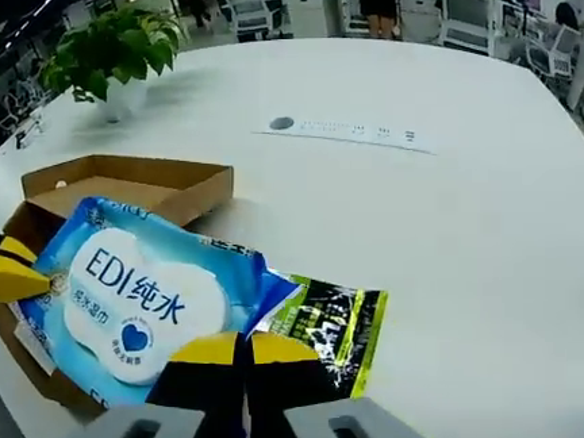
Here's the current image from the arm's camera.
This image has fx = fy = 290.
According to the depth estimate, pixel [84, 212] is 6.3 in from the camera.
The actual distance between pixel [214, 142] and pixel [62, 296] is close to 14.9 in.
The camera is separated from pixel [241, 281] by 5.1 in.
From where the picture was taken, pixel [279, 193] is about 14.0 in away.
